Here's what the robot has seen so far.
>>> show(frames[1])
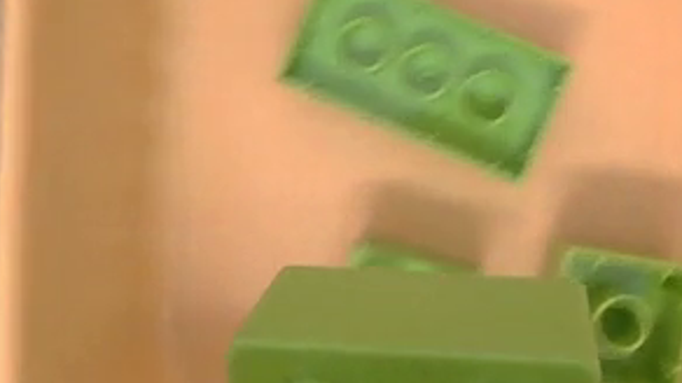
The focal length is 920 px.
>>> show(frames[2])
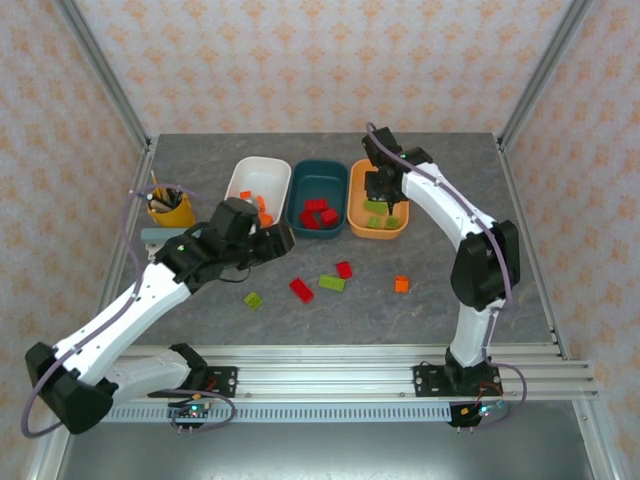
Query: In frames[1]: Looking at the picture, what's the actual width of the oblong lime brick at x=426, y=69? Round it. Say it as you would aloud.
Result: Three centimetres.
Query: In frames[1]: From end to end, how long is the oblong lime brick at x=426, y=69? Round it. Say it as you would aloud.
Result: Six centimetres.
